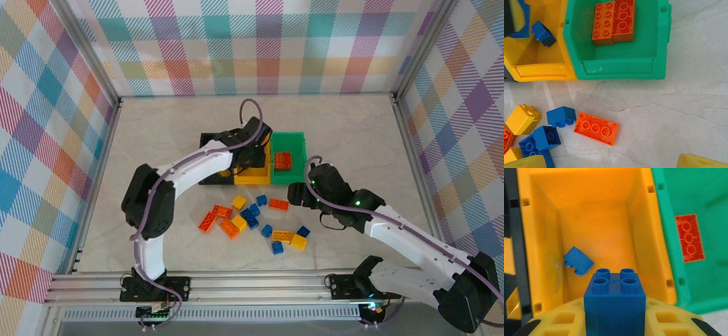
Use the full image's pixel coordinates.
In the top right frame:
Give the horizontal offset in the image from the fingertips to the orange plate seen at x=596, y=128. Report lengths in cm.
left 2 cm
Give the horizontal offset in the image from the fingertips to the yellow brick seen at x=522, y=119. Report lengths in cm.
left 14 cm
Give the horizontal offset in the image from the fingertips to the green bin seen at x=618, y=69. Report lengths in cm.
right 1 cm
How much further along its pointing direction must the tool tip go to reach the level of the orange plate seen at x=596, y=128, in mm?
130 mm
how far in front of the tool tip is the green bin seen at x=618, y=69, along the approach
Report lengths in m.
0.14 m
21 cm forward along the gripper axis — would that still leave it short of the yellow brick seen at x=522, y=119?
no
